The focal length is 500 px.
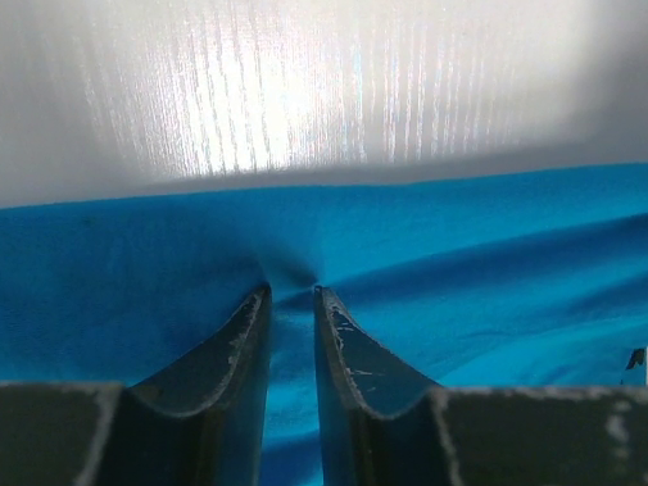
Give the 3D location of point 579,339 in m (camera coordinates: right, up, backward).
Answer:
(0.115, -0.043, -0.232)

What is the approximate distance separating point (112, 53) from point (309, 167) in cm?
5.8

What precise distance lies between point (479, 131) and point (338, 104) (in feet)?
0.181

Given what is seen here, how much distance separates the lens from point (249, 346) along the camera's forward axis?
0.099 metres

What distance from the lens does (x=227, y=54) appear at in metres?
0.118

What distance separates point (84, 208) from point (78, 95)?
0.026 m

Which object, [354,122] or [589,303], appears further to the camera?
[589,303]

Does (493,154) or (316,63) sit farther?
(493,154)

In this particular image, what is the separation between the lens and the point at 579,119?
0.619ft

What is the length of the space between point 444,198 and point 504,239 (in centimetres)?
3.6

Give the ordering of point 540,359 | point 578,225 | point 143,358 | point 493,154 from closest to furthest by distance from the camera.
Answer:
point 143,358, point 493,154, point 578,225, point 540,359

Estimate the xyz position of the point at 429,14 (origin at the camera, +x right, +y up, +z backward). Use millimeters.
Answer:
(29, 64, -142)

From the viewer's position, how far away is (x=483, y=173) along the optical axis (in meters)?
0.174

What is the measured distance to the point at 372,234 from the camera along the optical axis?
15.4 cm

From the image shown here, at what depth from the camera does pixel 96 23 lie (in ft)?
0.337

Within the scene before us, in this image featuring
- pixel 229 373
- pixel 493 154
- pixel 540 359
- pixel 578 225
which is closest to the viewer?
pixel 229 373

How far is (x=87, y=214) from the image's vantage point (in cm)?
11.5

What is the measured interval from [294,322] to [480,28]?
106 millimetres

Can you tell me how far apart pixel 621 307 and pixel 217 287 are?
18.0cm

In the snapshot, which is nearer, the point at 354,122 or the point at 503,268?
the point at 354,122

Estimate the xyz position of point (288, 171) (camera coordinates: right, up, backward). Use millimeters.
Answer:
(-10, 20, -138)

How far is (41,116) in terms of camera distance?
104 mm

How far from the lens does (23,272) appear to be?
11.3 cm
